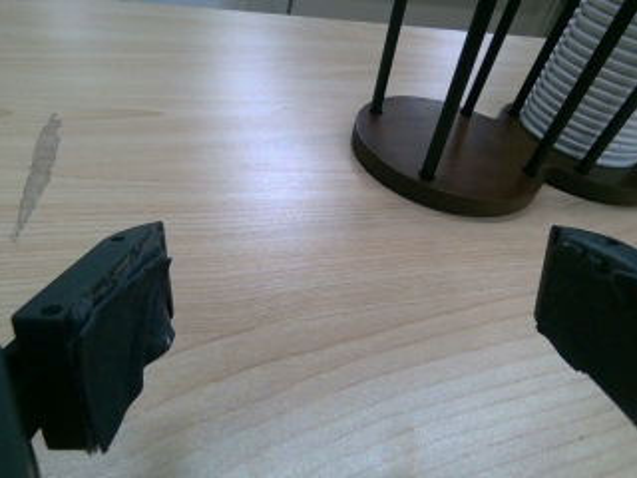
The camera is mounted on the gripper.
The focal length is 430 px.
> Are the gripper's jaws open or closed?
Open
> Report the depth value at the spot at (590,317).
Approximately 3.3 inches.
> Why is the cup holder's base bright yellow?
The base isn't yellow; it is dark brown.
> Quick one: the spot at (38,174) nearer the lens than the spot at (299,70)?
Yes.
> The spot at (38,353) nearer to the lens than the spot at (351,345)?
Yes.
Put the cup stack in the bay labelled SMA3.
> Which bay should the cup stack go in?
Bay SMA3
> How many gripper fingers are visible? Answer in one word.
Two
